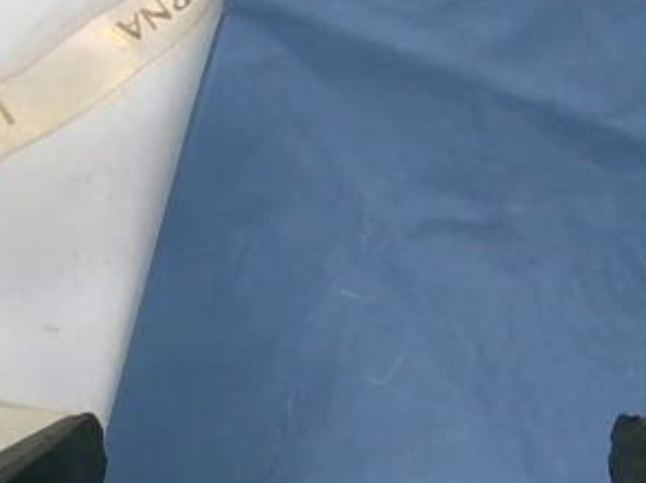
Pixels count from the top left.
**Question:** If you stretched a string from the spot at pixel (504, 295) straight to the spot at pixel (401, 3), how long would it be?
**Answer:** 0.119m.

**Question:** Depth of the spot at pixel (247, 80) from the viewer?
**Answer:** 0.335m.

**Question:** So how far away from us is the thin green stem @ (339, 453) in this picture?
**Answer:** No thin green stem in view.

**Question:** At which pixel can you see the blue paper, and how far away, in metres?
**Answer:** (578, 192), 0.337m

